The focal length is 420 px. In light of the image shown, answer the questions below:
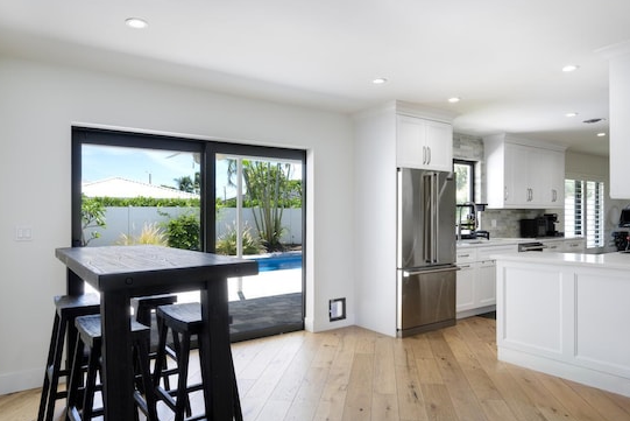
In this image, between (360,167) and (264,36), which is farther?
(360,167)

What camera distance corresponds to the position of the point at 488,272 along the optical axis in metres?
5.52

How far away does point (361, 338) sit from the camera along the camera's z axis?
4363mm

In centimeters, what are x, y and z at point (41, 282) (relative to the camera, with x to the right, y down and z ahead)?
(-205, 54, 307)

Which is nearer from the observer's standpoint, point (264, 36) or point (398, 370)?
point (264, 36)

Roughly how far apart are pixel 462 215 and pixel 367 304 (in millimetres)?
2443

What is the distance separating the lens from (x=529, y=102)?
4498 mm

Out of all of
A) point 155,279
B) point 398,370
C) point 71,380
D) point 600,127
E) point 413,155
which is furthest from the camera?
point 600,127

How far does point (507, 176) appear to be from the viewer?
248 inches

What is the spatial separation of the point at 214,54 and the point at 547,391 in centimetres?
343

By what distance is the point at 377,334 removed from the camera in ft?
14.9

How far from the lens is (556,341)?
3.34 m

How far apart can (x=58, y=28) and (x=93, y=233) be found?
5.18ft

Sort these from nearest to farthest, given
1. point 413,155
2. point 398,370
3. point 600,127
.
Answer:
1. point 398,370
2. point 413,155
3. point 600,127

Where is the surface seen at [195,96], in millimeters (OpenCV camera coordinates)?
(-1103, -1045, 3840)

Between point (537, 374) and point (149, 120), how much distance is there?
3.81 meters

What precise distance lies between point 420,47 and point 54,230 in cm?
304

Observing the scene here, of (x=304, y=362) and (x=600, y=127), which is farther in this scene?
(x=600, y=127)

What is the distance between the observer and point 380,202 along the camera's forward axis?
15.1ft

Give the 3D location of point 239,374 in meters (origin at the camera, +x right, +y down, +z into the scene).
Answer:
(-0.61, 1.32, 3.33)

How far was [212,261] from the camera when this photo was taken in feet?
5.54

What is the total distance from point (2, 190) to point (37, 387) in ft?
4.83

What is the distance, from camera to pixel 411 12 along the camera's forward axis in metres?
2.51
